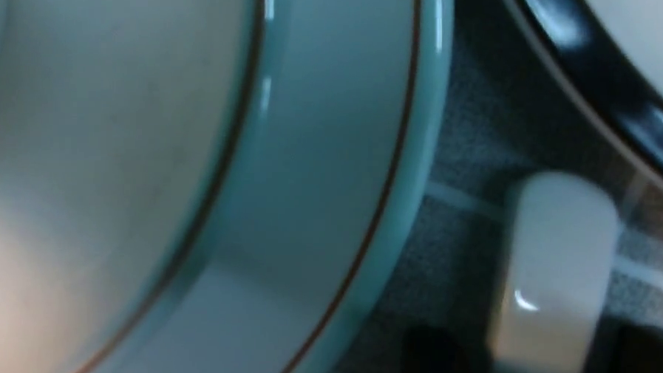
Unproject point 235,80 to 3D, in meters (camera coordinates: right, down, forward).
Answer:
(-0.015, -0.016, 0.102)

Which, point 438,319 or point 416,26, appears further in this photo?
point 438,319

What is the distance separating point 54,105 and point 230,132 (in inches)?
1.15

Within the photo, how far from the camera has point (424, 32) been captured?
0.316 ft

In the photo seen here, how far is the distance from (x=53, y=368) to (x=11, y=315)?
0.037 feet

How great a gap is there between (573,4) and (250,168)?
0.164ft

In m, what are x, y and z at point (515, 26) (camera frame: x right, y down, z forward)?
(0.030, -0.026, 0.111)

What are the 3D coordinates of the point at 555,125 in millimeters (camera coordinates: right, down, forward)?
(37, -10, 113)

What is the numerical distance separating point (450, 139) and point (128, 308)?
6.0cm

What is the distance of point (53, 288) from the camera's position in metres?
0.107

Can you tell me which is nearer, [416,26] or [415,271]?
[416,26]

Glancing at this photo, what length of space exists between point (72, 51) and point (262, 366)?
5.8 centimetres

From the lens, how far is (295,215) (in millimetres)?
102

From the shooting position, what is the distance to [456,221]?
0.380 feet

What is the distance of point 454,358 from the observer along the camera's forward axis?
0.105 metres

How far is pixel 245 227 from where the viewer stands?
103mm

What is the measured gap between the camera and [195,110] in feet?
0.340

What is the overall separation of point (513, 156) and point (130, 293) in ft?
0.219

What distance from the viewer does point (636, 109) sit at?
9.1 cm

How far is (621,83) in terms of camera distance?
0.297 feet
